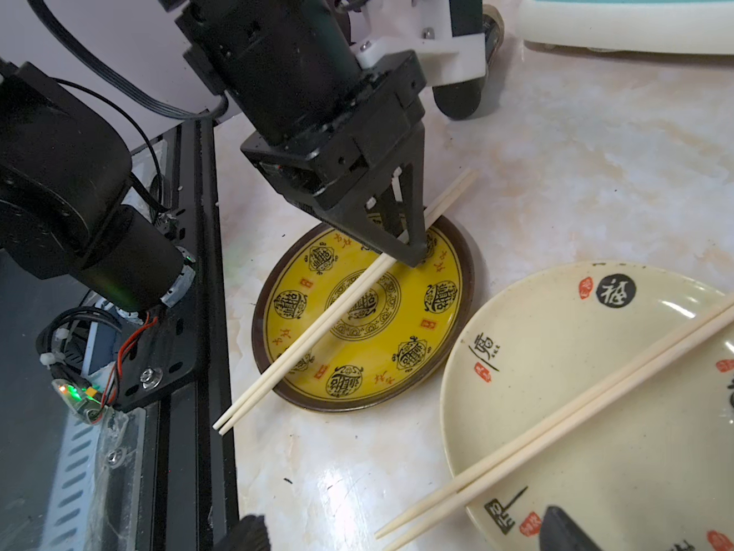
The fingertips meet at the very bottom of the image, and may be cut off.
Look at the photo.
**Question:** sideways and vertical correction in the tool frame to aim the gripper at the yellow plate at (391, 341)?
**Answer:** left: 9 mm / down: 26 mm

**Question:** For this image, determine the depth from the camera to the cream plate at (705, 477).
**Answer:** 154 mm

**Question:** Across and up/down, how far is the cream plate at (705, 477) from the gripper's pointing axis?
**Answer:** right: 124 mm / down: 35 mm

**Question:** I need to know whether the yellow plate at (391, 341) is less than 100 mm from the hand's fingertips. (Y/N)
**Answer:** N

